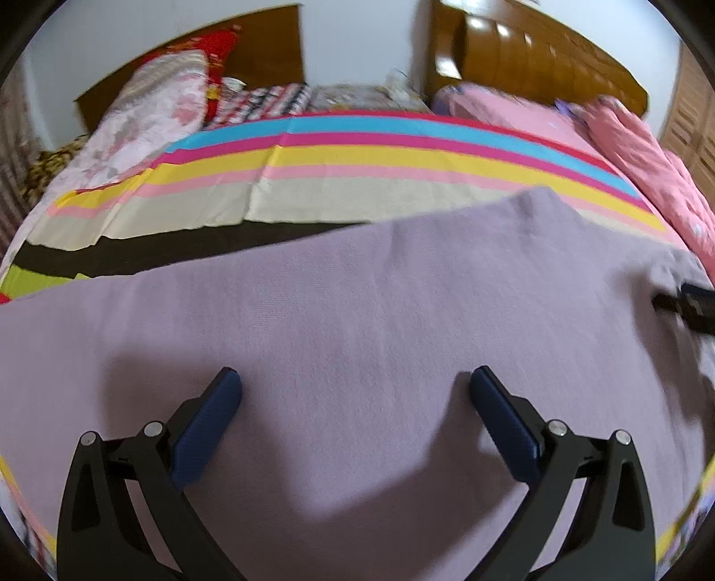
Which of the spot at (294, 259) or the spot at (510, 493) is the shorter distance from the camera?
The spot at (510, 493)
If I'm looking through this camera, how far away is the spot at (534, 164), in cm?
26.5 cm
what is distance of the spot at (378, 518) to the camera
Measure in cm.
8.1 cm
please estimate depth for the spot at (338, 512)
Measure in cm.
8.2 cm
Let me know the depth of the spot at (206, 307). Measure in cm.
13.1 cm
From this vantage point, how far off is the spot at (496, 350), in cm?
12.0 cm
